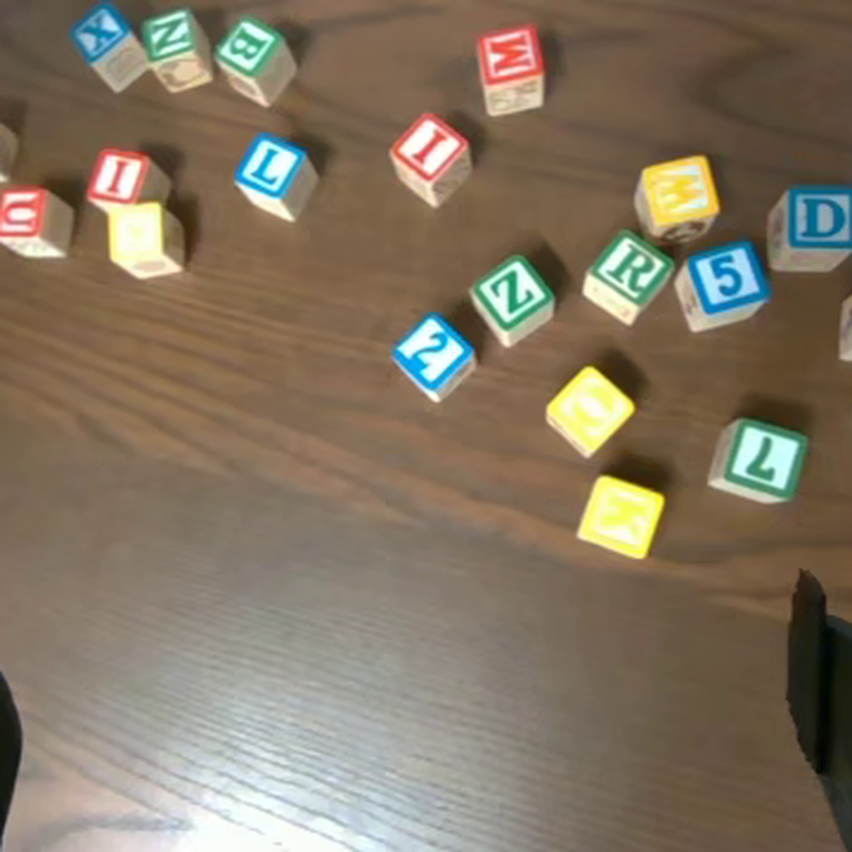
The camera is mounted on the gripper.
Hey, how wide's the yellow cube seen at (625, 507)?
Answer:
1.3 inches
